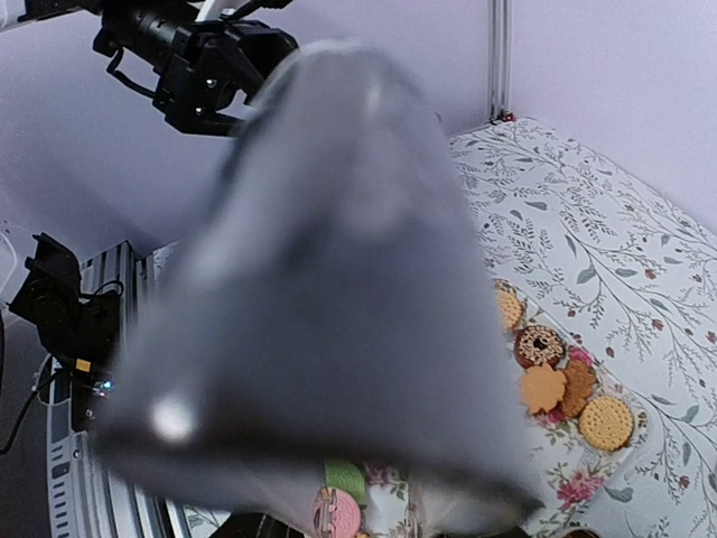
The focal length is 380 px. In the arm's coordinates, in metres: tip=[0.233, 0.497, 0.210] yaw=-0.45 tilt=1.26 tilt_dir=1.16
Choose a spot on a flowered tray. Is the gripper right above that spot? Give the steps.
Flowered tray: at (576, 470)
Where the gripper would land: (402, 536)
Error right in the image: about 0.139 m
Error up in the image: about 0.029 m
Image right, in the arm's axes = (cos(yaw), sin(yaw)) = (cos(-0.45), sin(-0.45)) = (0.900, -0.435)
Image up, in the arm's axes = (-sin(yaw), cos(yaw)) = (0.435, 0.900)
Move = error right * image right + error up * image up = 0.139 * (0.900, -0.435) + 0.029 * (0.435, 0.900) = (0.138, -0.034) m
Target = tip + move = (0.233, 0.497) + (0.138, -0.034) = (0.371, 0.463) m
Length of the move = sqrt(0.138^2 + (-0.034)^2) = 0.142 m
Lined up (within 0.02 m)? 0.142 >= 0.02, so no
